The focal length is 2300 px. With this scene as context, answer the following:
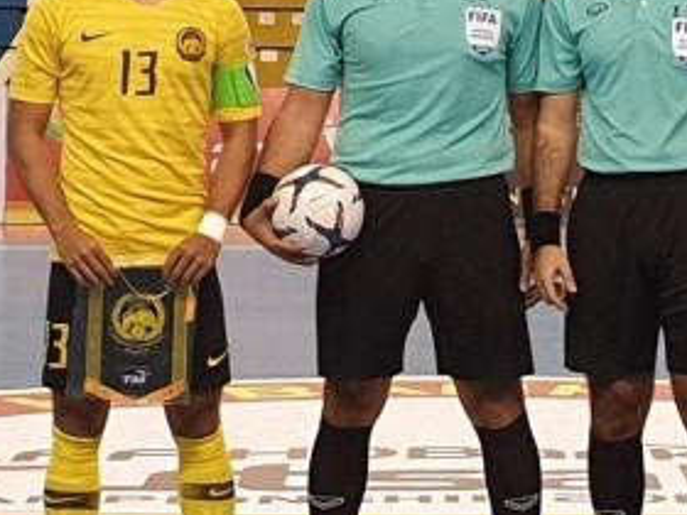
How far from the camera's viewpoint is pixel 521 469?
5.83 metres

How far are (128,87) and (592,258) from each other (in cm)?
120

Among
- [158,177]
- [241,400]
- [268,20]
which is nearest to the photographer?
[158,177]

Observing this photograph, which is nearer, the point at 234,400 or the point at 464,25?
the point at 464,25

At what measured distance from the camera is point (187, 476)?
19.1 feet

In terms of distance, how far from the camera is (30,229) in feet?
62.9

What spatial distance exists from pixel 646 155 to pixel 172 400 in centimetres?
131

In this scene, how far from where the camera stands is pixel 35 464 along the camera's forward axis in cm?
820

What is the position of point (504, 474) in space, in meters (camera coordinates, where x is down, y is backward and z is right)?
(0.55, -5.83, 0.41)

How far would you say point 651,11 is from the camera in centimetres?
558

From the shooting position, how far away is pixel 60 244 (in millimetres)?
5597

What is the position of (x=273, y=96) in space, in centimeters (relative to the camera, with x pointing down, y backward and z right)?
(-138, -1991, -60)

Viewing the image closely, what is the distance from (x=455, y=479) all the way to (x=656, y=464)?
2.45 ft

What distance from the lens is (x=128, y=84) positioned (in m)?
5.61

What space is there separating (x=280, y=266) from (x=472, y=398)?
10.6m

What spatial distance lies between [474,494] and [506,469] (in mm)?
1834

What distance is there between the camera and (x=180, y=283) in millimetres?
5589

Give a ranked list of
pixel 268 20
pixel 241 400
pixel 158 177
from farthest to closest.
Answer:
pixel 268 20 → pixel 241 400 → pixel 158 177

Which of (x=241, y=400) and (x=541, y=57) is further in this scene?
(x=241, y=400)

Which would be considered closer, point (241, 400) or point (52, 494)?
point (52, 494)

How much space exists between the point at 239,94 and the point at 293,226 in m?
0.40

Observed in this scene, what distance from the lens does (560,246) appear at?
5787 millimetres

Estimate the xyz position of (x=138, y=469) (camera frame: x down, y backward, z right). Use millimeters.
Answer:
(743, -8124, -714)
